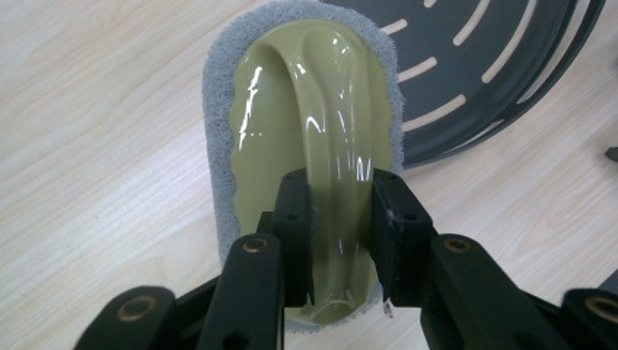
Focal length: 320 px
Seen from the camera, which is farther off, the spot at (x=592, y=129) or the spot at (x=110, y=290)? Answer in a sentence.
The spot at (x=592, y=129) is the farther one.
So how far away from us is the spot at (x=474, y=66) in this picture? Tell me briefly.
Approximately 26.7 centimetres.
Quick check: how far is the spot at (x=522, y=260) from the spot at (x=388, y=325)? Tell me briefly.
About 13.1 centimetres apart.
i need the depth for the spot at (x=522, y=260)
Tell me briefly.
Around 27.2 centimetres.
